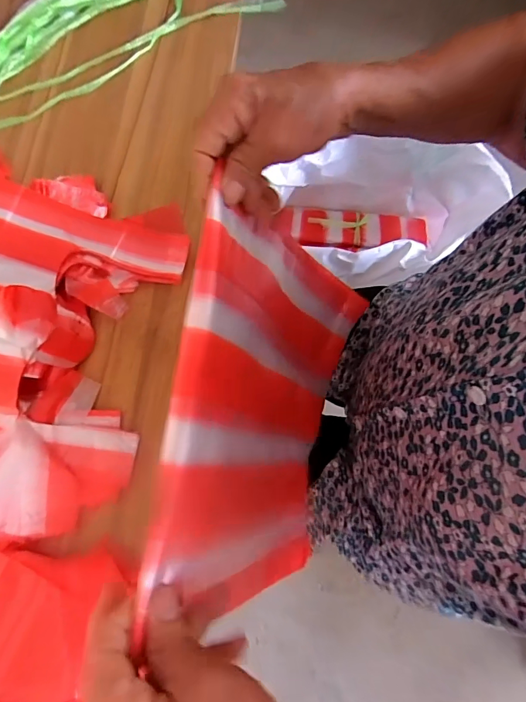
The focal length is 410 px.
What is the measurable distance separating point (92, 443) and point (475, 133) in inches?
18.37

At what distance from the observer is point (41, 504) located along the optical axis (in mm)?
414

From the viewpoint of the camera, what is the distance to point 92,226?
1.585 feet

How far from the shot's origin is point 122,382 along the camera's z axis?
46.3 centimetres

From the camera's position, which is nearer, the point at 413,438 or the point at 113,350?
the point at 413,438

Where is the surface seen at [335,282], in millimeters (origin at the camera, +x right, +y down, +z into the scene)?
(77, -72, 429)

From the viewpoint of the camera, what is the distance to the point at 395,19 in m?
1.39

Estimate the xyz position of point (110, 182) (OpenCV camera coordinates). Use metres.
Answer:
(-0.238, -0.264, 0.637)

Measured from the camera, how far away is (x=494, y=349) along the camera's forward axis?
280 millimetres

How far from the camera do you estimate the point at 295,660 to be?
0.73 m

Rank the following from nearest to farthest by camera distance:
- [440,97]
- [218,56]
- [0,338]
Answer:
[440,97]
[0,338]
[218,56]

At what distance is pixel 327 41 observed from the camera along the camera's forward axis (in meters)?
1.29

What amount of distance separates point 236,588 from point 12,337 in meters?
0.32

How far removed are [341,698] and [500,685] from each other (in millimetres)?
294

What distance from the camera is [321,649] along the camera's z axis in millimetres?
750

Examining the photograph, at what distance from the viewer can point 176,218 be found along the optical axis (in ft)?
1.67

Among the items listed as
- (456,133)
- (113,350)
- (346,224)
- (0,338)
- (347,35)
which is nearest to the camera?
(456,133)

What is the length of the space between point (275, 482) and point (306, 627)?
55.6cm

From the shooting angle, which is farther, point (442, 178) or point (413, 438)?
point (442, 178)

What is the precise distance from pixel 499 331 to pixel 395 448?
5.51 inches

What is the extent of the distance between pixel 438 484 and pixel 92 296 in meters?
0.41

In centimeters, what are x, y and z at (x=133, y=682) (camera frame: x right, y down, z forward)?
(-5.8, 14.9, 18.3)

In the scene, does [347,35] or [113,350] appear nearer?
[113,350]
